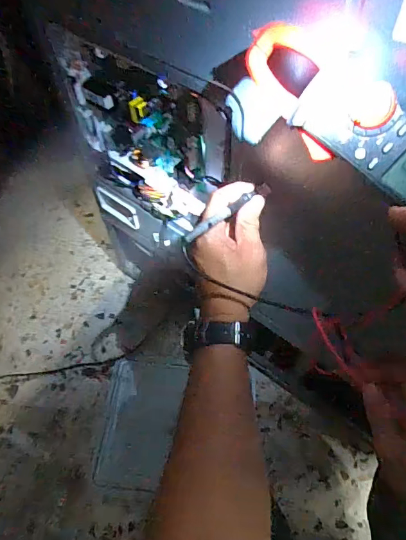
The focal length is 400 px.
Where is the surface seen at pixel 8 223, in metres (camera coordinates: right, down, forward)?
(-0.528, -0.126, 1.092)

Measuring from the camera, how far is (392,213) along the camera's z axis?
0.283 metres

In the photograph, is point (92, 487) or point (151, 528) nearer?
point (151, 528)

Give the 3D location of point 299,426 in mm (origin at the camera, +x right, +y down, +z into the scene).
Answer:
(188, 304, 784)

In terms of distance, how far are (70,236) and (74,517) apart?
0.650m

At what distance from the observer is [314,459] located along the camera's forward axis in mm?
755

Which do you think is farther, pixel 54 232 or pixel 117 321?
pixel 54 232

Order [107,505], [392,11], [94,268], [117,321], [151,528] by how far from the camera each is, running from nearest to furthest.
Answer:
[392,11] → [151,528] → [107,505] → [117,321] → [94,268]

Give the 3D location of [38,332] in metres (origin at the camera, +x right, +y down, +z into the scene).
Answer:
(-0.371, 0.142, 0.912)

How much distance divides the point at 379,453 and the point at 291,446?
0.814 ft

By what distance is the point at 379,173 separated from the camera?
27.2 centimetres

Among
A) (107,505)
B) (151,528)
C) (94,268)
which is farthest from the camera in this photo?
(94,268)

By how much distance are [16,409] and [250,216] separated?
2.302 ft

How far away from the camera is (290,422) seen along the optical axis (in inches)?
31.04

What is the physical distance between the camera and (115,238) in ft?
3.234

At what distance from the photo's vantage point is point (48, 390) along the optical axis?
854mm

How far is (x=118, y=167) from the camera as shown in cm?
62.5

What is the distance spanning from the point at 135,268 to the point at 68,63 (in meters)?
0.521

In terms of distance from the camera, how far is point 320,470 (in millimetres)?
745

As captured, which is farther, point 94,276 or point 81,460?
point 94,276

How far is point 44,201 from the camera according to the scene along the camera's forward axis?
3.712ft

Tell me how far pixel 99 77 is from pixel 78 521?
73.0cm

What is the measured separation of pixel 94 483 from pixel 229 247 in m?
0.598
